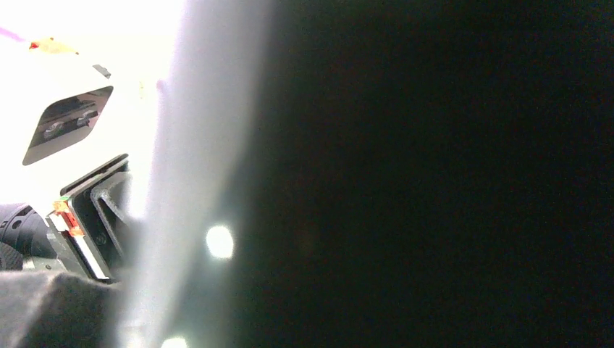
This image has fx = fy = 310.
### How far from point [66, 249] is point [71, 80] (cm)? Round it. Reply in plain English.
A string stretched from point [71, 80] to point [66, 249] would measure 8 centimeters.

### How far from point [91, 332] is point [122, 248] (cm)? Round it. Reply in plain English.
A string stretched from point [122, 248] to point [91, 332] would measure 15 centimeters.

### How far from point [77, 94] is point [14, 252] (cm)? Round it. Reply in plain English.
A string stretched from point [14, 252] to point [77, 94] would measure 12 centimeters.

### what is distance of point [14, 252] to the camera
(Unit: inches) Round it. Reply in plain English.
The estimated depth of point [14, 252] from the camera is 7 inches.

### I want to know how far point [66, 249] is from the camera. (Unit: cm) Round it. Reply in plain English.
The distance between the lens and point [66, 249] is 16 centimeters.

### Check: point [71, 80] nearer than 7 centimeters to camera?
no

